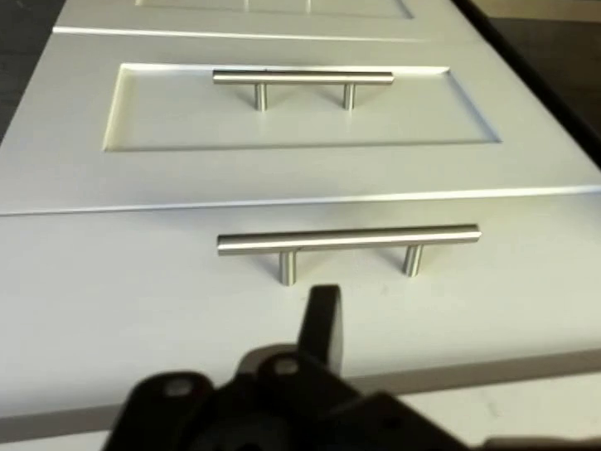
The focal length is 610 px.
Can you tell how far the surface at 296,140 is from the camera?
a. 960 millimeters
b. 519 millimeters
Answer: b. 519 millimeters
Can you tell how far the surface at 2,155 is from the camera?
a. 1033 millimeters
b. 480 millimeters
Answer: b. 480 millimeters
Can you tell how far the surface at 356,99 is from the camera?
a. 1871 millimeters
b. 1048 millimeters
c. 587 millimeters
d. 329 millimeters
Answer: c. 587 millimeters
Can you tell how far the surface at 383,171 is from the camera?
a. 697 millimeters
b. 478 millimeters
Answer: b. 478 millimeters
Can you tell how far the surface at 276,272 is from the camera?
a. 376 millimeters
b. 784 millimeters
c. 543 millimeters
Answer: a. 376 millimeters
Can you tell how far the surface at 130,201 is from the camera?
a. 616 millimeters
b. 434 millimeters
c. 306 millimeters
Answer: b. 434 millimeters
